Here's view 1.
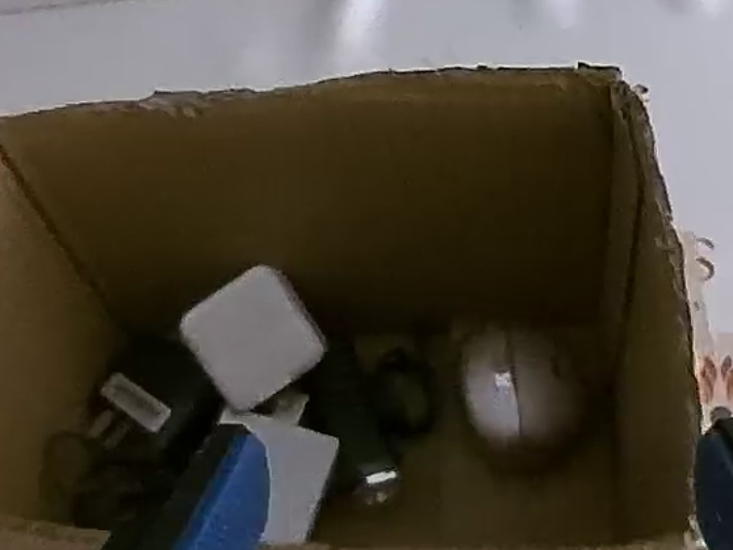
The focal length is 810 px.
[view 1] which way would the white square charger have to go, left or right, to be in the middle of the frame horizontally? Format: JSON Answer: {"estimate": "right"}
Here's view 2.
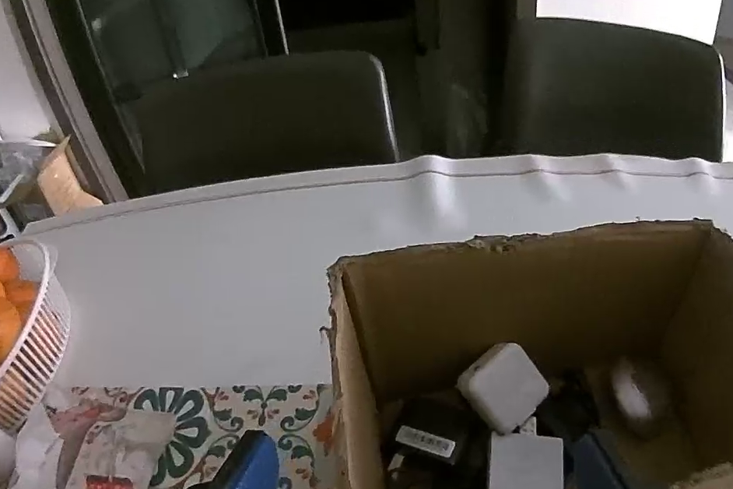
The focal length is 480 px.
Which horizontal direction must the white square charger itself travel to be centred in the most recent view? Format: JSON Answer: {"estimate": "left"}
